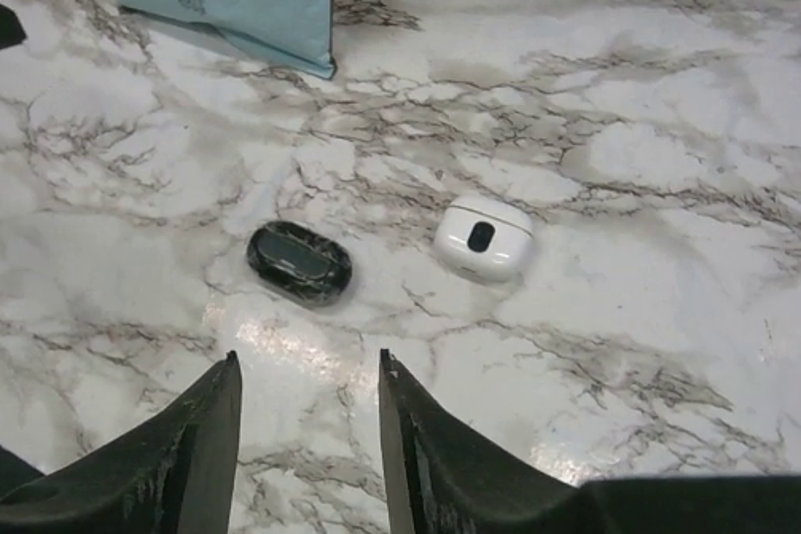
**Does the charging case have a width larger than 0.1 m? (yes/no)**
no

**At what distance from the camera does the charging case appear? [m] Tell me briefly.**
The charging case appears at a camera distance of 0.35 m.

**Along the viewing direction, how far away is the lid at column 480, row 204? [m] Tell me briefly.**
In camera coordinates, the lid at column 480, row 204 has a depth of 0.36 m.

